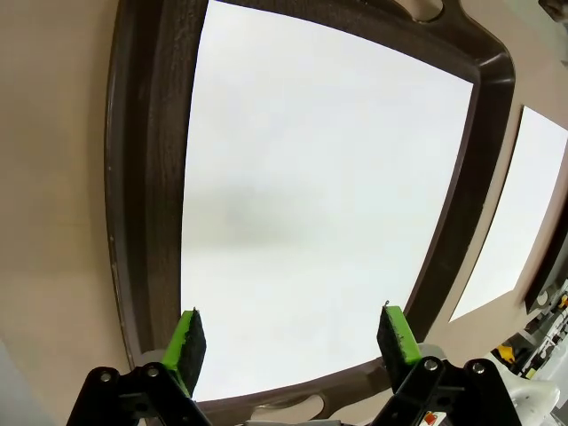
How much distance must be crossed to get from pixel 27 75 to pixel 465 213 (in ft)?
1.108

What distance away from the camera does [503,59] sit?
198 millimetres

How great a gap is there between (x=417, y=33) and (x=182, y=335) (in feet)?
0.736

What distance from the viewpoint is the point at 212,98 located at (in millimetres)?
152

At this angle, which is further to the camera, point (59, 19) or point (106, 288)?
point (106, 288)

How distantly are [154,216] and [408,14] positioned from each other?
203 mm

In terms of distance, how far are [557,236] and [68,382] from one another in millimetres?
788

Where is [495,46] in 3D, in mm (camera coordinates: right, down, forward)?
(168, -134, 189)

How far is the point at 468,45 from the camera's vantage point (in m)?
0.194

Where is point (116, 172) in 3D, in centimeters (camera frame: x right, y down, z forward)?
(-8.2, -2.1, 14.1)

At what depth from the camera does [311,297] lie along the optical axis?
9.45 inches

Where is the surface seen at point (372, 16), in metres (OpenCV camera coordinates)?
(0.054, -0.121, 0.164)

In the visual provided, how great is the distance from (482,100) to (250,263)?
234mm

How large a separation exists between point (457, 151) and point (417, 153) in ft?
0.170

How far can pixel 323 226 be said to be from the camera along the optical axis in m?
0.215

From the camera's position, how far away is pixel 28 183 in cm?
13.3

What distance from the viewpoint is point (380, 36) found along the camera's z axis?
0.172 meters

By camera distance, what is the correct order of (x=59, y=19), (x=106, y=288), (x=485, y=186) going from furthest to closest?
(x=485, y=186) > (x=106, y=288) > (x=59, y=19)

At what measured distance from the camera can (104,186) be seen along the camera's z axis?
13.8 centimetres

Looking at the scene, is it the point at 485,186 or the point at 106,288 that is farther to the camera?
the point at 485,186

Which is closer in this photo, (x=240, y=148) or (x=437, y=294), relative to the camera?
(x=240, y=148)

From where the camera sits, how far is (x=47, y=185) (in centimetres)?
13.8

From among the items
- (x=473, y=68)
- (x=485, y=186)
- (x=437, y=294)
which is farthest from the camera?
(x=437, y=294)
